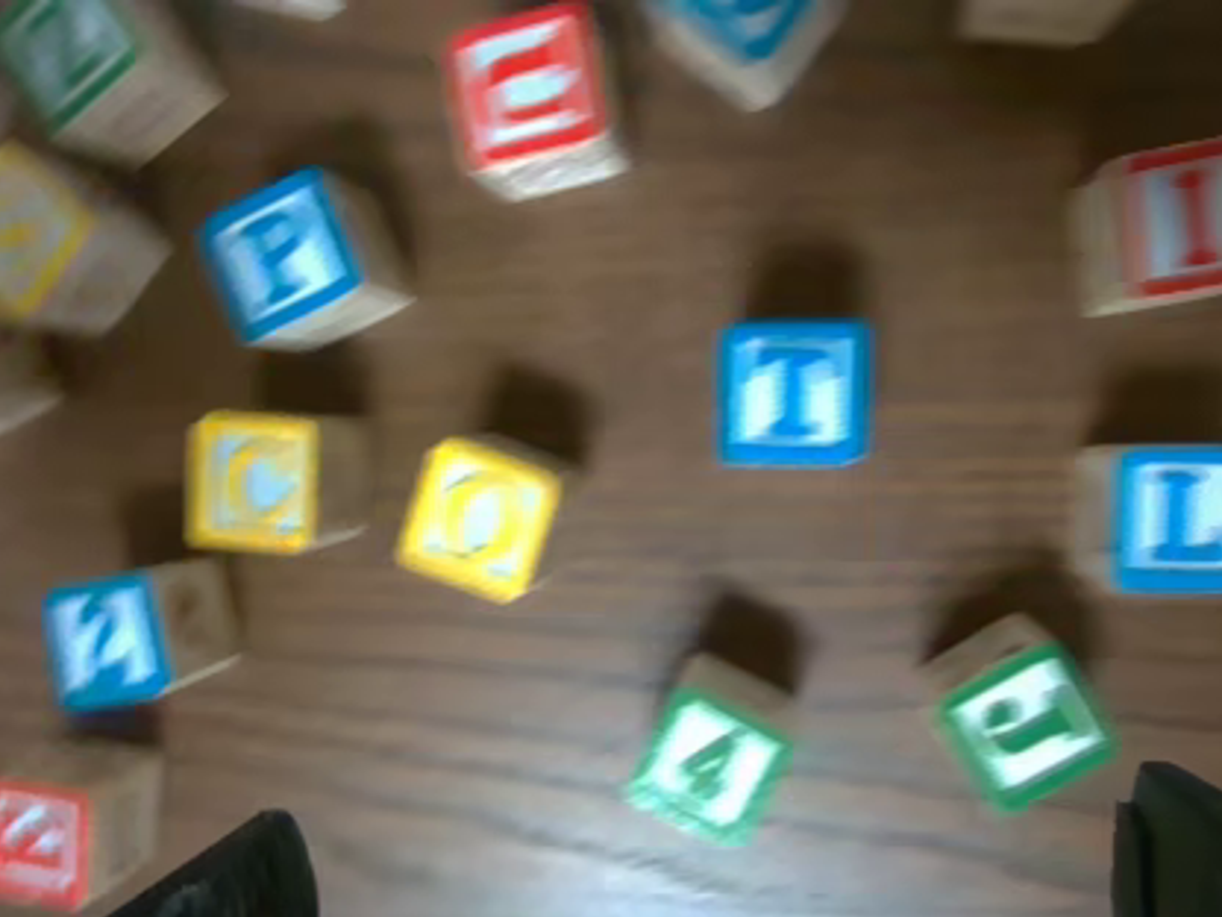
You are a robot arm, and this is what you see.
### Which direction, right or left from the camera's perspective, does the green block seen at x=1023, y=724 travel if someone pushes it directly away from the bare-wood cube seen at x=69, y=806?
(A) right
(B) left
A

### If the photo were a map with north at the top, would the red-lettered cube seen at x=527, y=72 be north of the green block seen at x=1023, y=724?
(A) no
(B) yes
B

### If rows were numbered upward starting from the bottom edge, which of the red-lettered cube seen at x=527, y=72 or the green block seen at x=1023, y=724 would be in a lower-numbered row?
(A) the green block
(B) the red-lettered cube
A

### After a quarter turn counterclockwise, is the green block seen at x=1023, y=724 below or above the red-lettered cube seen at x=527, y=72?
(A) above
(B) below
A

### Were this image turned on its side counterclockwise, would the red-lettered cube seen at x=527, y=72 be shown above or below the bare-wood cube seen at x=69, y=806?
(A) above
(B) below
A

